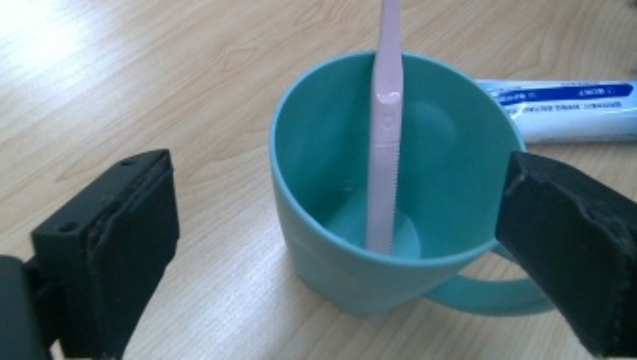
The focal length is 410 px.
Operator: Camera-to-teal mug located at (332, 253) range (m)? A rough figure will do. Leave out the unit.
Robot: 0.13
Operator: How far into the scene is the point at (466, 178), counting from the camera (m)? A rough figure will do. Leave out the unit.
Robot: 0.17
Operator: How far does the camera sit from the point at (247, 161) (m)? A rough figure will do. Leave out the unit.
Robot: 0.25
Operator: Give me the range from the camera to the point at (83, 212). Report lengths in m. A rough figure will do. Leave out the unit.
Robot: 0.07
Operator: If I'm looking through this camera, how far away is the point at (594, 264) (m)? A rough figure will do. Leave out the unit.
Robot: 0.07
